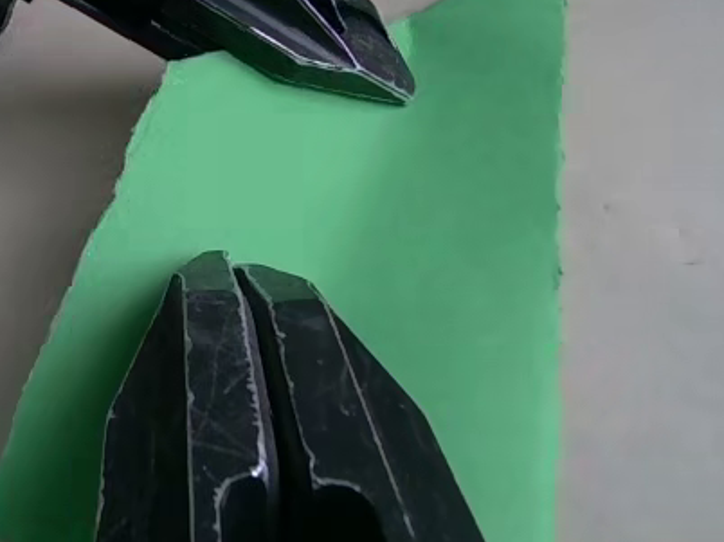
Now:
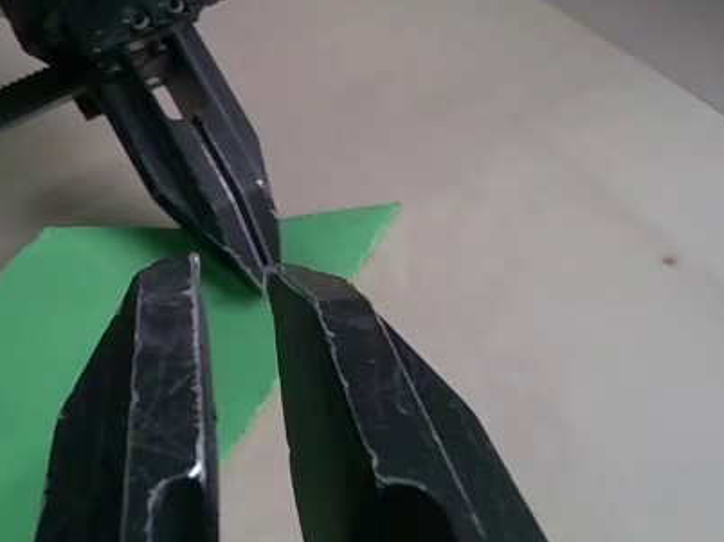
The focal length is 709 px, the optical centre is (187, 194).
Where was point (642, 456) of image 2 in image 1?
out of view
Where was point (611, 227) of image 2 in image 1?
out of view
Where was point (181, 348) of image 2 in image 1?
on the gripper
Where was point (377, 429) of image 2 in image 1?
on the gripper
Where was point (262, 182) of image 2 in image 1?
moved
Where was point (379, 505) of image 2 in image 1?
on the gripper
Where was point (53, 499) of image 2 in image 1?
on the gripper
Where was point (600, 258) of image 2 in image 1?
out of view
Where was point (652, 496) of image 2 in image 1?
out of view
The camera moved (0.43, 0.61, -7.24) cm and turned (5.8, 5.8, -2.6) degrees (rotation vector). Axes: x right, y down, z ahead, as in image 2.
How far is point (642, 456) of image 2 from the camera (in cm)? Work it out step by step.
In image 1: out of view, so can't triangulate
Estimated depth ≈ 17.7 cm
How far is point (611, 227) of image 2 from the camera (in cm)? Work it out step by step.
In image 1: out of view, so can't triangulate
Estimated depth ≈ 22.4 cm
